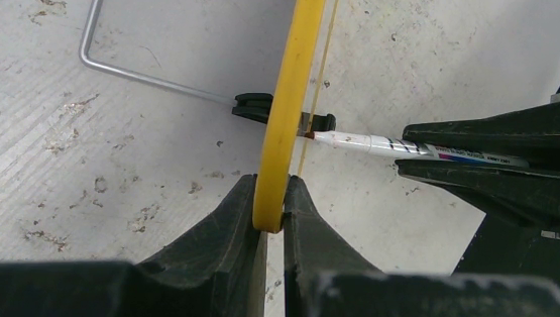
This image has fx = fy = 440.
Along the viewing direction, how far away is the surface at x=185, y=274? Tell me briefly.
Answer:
The surface at x=185, y=274 has a depth from the camera of 7.1 centimetres.
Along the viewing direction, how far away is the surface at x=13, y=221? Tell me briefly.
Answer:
The surface at x=13, y=221 has a depth from the camera of 23.7 centimetres.
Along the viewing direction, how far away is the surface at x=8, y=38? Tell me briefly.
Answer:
The surface at x=8, y=38 has a depth from the camera of 23.6 centimetres.
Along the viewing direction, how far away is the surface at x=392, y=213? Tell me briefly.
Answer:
The surface at x=392, y=213 has a depth from the camera of 34.5 centimetres.
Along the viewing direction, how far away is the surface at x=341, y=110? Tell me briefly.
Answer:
The surface at x=341, y=110 has a depth from the camera of 32.7 centimetres.
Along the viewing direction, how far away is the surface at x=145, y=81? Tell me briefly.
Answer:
The surface at x=145, y=81 has a depth from the camera of 26.6 centimetres.
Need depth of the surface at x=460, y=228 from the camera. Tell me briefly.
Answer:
The estimated depth of the surface at x=460, y=228 from the camera is 37.6 centimetres.
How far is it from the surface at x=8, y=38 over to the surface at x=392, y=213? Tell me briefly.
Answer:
Straight-line distance, the surface at x=8, y=38 to the surface at x=392, y=213: 28.2 centimetres.
